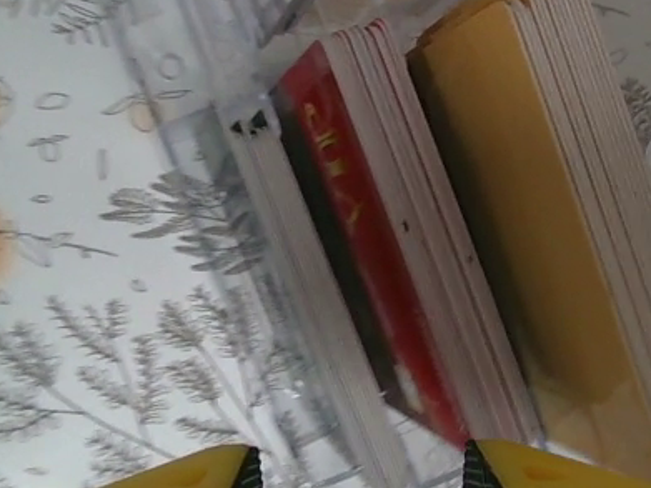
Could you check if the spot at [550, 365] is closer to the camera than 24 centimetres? Yes
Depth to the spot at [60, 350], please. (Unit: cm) About 18.9 centimetres.
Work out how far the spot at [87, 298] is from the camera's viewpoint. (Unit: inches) Looks like 7.4 inches.
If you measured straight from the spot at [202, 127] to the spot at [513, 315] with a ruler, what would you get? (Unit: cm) The distance is about 10.6 centimetres.
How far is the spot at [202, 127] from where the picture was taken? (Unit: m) Depth: 0.188 metres.
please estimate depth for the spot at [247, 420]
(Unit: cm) Estimated at 19.6 centimetres.
